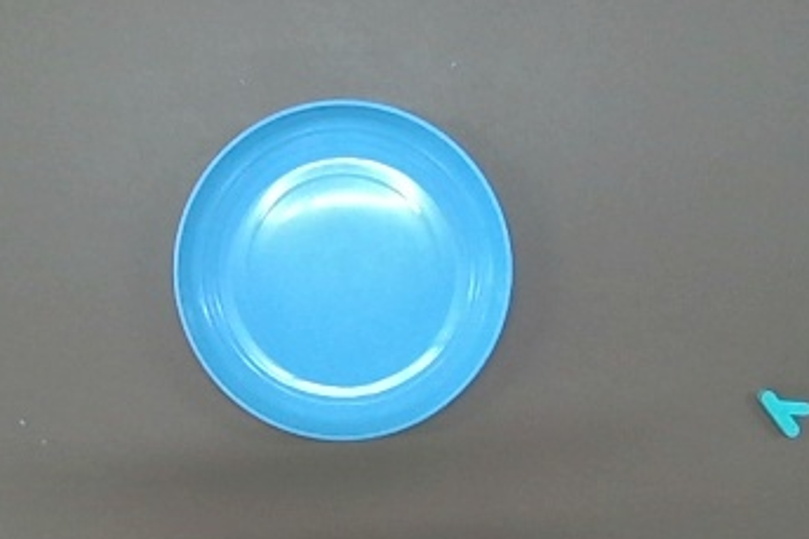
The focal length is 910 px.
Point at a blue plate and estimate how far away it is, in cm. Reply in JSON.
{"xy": [342, 236], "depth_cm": 54.6}
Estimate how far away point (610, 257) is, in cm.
55.3
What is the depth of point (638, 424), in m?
0.57
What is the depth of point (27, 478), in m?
0.57
